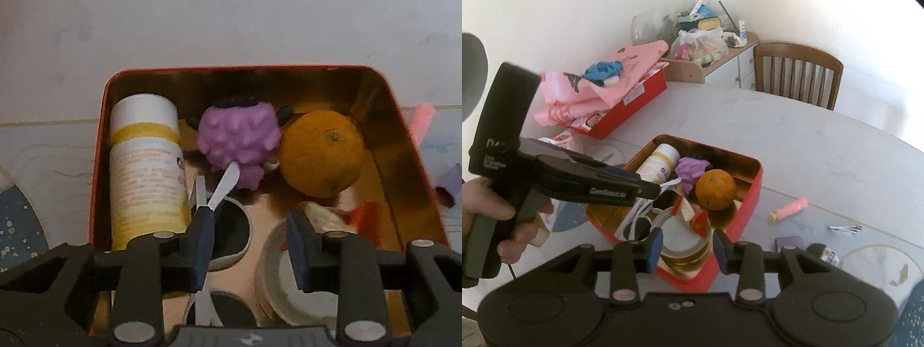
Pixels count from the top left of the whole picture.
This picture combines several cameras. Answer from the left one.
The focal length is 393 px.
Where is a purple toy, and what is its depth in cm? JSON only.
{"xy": [241, 137], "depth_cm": 22.6}
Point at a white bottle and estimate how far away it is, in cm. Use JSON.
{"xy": [146, 172], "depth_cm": 20.4}
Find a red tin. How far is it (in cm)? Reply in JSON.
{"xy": [248, 70], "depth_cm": 24.4}
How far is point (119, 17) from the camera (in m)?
0.354
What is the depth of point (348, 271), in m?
0.082
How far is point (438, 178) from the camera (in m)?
0.284
